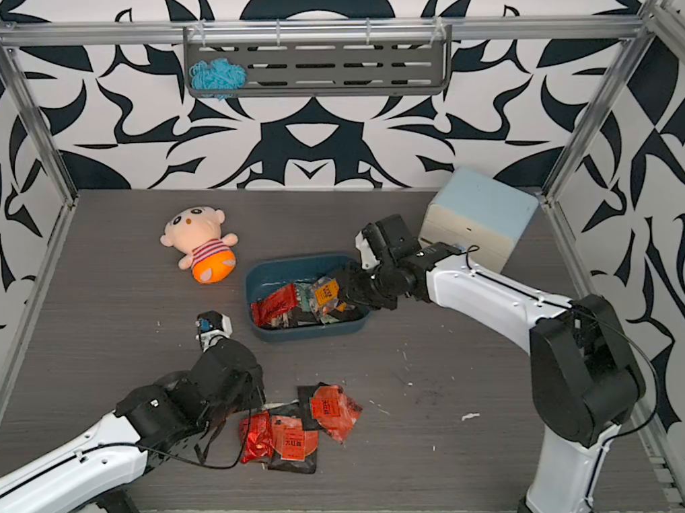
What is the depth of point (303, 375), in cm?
93.5
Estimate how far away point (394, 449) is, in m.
0.854
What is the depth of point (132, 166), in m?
1.202
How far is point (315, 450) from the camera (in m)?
0.840
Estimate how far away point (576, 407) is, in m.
0.495
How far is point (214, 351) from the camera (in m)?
0.602
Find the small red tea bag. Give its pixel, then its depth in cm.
(272, 310), 98.4 cm
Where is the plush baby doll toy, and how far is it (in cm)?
(196, 230), 104.7 cm
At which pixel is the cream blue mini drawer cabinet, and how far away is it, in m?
(491, 215), 1.007 m
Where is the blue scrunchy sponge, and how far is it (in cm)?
(217, 75), 92.0 cm
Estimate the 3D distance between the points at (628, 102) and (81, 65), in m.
1.076
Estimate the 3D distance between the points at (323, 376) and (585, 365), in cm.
47.7
